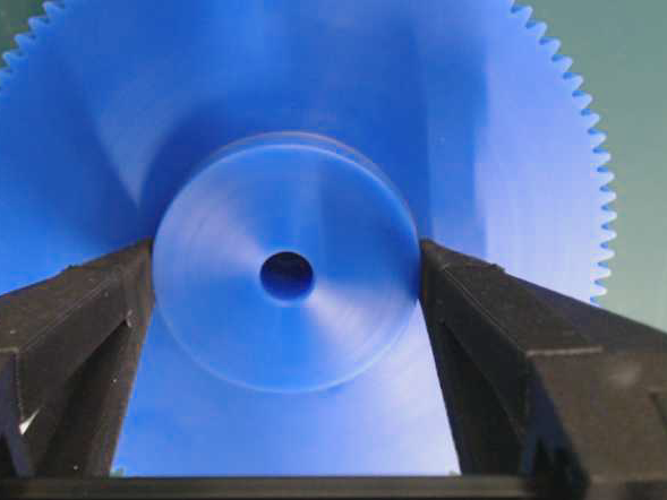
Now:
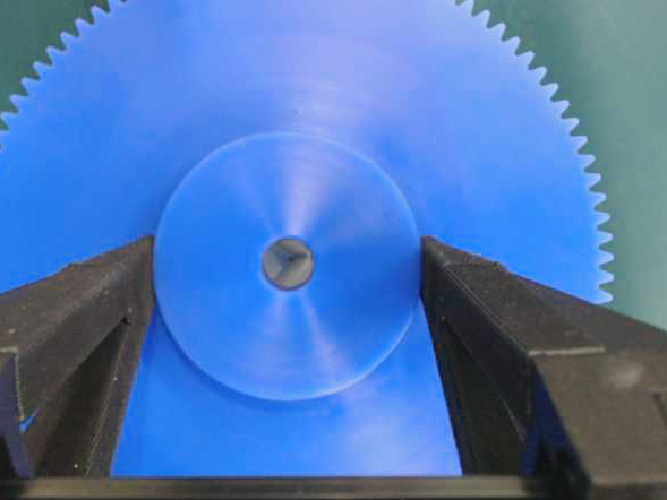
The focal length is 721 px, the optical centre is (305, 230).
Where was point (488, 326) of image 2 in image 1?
on the gripper
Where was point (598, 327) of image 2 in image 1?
on the gripper
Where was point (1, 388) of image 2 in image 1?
on the gripper
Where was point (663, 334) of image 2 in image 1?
on the gripper
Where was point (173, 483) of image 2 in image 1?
on the gripper
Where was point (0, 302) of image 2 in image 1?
on the gripper
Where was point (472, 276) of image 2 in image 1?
on the gripper
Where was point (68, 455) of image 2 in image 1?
on the gripper
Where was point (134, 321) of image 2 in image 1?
on the gripper
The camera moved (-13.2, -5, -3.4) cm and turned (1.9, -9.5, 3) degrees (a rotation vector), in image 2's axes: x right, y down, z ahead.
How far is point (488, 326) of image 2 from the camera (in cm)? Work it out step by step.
Match in image 1: it moves with the camera, so can't triangulate
Depth ~ 11.6 cm
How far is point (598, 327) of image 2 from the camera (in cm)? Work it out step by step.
Match in image 1: it moves with the camera, so can't triangulate
Depth ~ 10.4 cm
